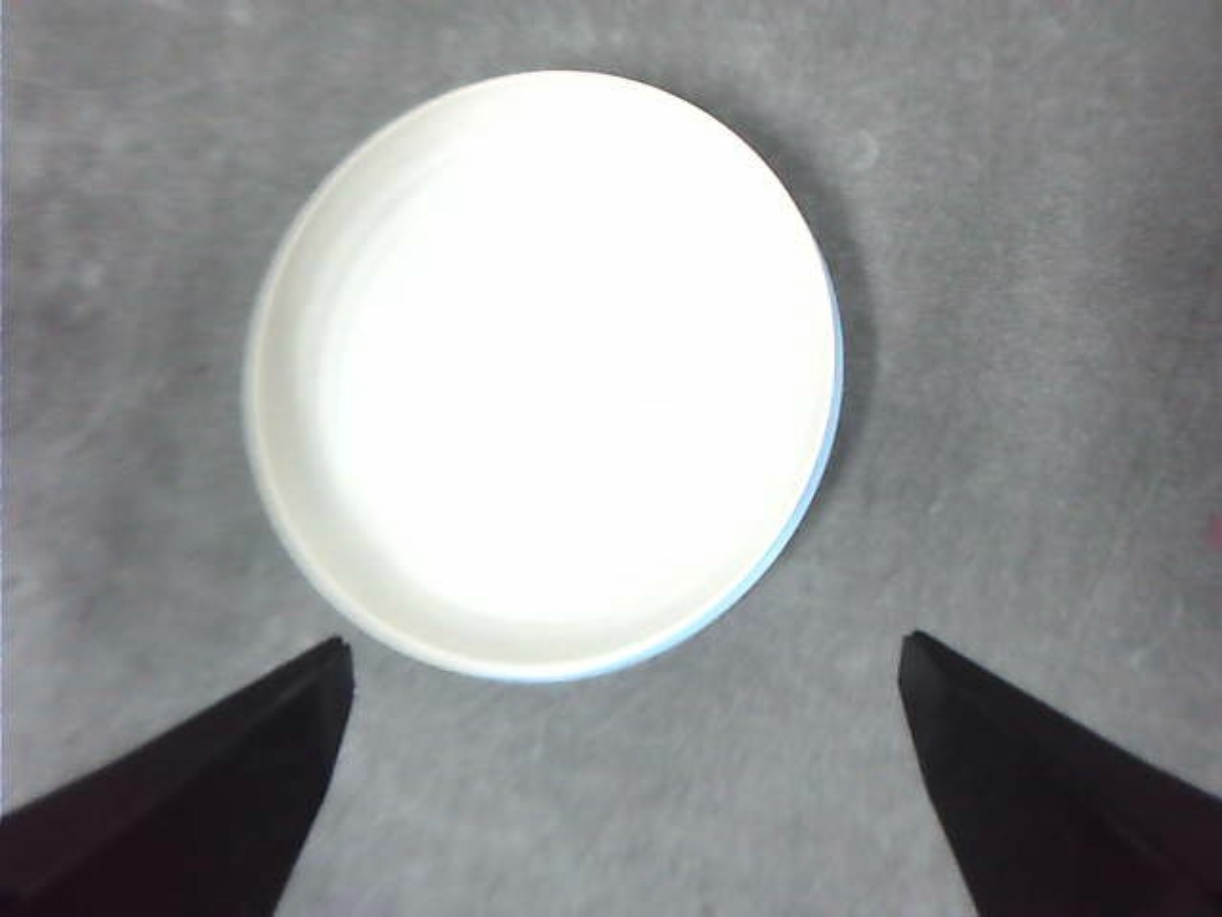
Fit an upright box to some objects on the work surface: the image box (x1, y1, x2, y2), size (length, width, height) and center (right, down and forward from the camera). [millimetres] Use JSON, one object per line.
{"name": "white round plate", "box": [244, 73, 842, 680], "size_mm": [216, 207, 26], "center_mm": [-30, -31, 312]}

